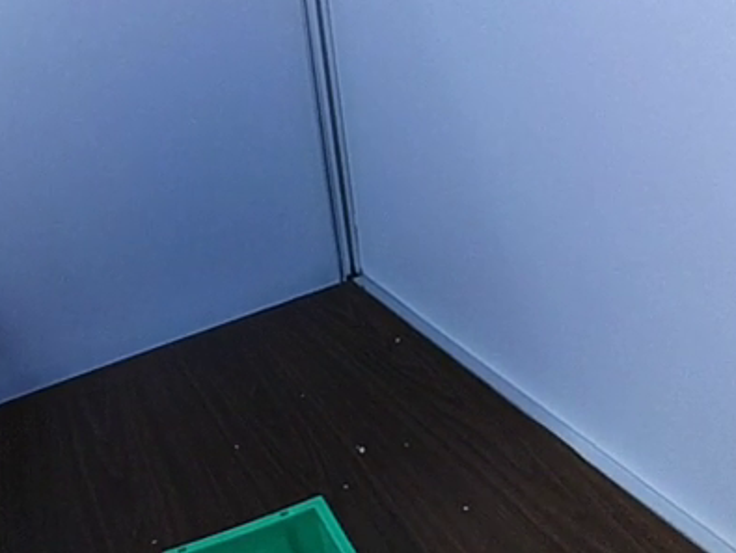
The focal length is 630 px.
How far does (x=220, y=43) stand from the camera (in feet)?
2.744

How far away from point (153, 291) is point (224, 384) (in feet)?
0.729

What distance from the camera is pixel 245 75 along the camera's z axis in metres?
0.871

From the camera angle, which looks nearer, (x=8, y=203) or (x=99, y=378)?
(x=8, y=203)

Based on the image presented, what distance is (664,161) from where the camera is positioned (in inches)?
18.01

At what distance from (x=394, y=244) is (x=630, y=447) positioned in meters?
0.465

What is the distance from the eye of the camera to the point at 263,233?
0.976 m

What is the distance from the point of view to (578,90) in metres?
0.515

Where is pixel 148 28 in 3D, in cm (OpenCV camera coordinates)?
(-29.7, -33.6, 77.8)

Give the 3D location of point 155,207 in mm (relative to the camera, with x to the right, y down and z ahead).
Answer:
(-306, -100, 875)

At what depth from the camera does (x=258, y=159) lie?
36.59 inches

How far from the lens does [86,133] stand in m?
0.787

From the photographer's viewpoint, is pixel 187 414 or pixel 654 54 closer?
pixel 654 54

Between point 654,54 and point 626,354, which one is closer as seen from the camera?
point 654,54

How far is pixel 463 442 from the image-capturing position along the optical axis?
64.8 cm

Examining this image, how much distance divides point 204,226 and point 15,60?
36.9 cm

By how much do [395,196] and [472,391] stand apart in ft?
0.972

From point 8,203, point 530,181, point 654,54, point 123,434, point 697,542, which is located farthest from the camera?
point 8,203

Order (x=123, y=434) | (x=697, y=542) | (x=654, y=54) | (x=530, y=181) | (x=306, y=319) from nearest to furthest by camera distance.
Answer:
1. (x=654, y=54)
2. (x=697, y=542)
3. (x=530, y=181)
4. (x=123, y=434)
5. (x=306, y=319)

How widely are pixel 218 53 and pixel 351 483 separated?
60.1 centimetres

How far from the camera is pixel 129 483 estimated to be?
0.634 m

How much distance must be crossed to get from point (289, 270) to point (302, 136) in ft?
0.715

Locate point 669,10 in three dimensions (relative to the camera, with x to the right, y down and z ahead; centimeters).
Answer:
(22.2, -19.8, 40.3)
